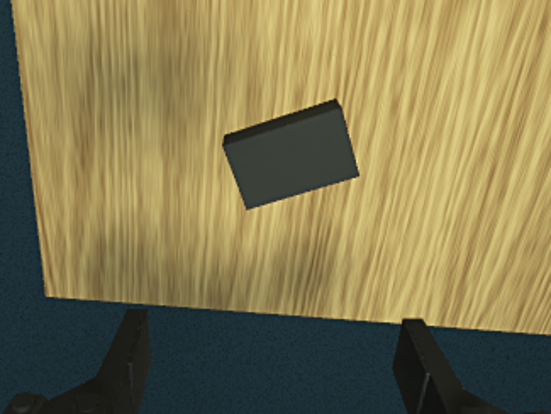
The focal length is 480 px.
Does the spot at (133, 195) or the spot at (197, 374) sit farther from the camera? That would be the spot at (197, 374).
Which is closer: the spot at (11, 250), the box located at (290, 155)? The box located at (290, 155) is the nearer one.
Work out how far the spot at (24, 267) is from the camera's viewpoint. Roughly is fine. It's about 52 inches away.
